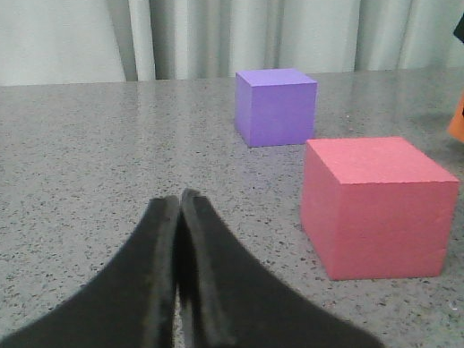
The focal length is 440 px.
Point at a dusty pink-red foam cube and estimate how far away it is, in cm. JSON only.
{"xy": [379, 201], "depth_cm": 22.3}
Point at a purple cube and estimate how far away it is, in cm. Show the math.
Pixel: (273, 98)
Edge pixels: (236, 107), (314, 107)
Apparent size = 314 − 236 = 78 px
True size ≈ 7.7 cm
Distance = focal length × true size / apparent size = 440 × 7.7 / 78 = 43.4 cm
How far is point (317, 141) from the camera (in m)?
0.27
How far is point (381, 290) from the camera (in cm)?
23.1
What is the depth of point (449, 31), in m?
0.69
